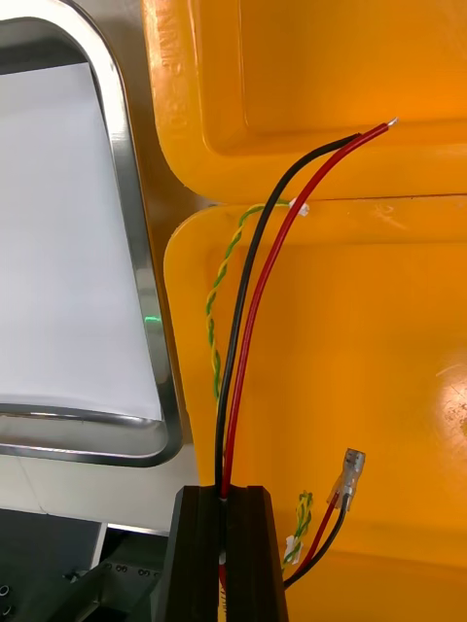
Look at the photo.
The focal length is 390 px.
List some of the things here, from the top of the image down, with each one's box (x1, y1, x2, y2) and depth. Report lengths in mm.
1. metal tray: [0, 0, 182, 466], 159 mm
2. orange plastic tray: [142, 0, 467, 203], 174 mm
3. white paper sheet: [0, 64, 162, 420], 253 mm
4. orange plastic tray: [164, 196, 467, 620], 218 mm

